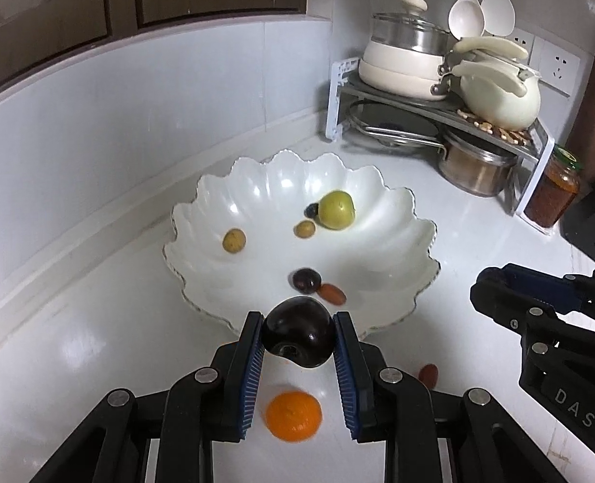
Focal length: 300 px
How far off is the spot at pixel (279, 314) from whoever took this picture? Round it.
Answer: roughly 11 cm
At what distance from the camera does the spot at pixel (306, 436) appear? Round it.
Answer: roughly 19 cm
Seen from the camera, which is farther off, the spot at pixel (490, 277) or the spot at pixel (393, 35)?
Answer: the spot at pixel (393, 35)
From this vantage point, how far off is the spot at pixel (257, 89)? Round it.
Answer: roughly 43 cm
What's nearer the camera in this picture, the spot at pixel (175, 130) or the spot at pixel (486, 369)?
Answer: the spot at pixel (486, 369)
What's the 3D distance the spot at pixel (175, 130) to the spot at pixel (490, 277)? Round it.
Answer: roughly 39 cm
